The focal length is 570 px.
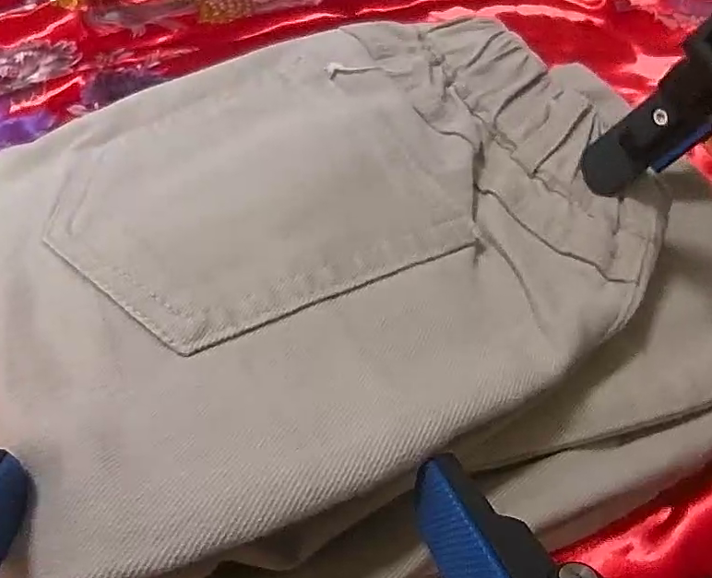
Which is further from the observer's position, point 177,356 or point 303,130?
point 303,130

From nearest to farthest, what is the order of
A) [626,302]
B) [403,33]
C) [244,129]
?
[626,302]
[244,129]
[403,33]

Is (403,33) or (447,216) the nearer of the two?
(447,216)

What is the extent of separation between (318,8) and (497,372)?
0.36 m

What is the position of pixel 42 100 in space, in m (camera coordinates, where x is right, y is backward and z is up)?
(-0.201, -0.322, 0.129)

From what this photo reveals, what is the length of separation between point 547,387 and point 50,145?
0.18 meters

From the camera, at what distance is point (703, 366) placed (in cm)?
15.5

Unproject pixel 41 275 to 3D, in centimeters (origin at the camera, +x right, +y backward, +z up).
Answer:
(-8.7, -14.1, 0.4)

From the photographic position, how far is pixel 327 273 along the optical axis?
0.14m

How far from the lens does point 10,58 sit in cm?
37.7

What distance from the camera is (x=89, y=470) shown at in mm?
103

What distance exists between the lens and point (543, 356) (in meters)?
0.13

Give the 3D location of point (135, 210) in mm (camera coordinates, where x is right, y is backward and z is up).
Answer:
(-63, -155, 23)

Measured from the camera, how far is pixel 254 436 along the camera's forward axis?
0.11m

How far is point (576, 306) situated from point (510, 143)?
2.49 inches

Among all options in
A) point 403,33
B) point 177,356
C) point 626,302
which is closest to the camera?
point 177,356

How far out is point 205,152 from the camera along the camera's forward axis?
172 mm

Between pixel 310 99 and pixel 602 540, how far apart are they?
16.4cm

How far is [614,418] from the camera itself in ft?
0.47

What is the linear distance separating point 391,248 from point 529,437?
61mm

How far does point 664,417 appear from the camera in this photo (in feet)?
0.47

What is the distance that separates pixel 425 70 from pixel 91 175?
0.408ft

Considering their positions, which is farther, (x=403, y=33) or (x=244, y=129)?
(x=403, y=33)
